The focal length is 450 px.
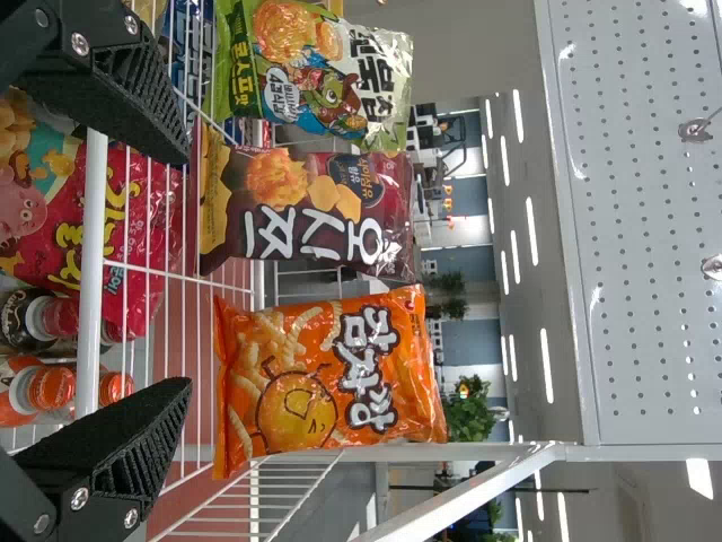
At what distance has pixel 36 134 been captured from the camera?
42.6 cm

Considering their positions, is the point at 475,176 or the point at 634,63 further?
the point at 475,176

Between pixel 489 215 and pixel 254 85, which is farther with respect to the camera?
pixel 489 215

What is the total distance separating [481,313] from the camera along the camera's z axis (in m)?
7.30

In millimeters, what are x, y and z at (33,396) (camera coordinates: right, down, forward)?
(-297, 115, 393)

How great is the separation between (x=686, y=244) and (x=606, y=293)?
9.2 centimetres

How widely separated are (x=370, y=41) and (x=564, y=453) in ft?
1.60

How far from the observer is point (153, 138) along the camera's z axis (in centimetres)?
14.6

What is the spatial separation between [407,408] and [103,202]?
32.0 centimetres

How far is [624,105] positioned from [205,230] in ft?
1.49

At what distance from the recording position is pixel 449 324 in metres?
7.47

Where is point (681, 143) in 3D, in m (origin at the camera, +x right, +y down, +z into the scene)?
(0.330, -0.130, 0.460)

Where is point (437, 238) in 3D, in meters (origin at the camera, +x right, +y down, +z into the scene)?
(1.214, -0.506, 7.609)

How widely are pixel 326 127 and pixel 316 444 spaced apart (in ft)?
1.07

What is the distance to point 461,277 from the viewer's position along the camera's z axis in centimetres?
749.9

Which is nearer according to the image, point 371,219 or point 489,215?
point 371,219

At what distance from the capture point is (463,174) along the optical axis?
7.58 m

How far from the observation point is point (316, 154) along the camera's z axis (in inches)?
18.22

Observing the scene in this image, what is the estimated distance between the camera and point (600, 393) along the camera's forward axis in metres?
0.44

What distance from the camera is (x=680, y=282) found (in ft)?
1.45

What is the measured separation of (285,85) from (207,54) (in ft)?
0.46
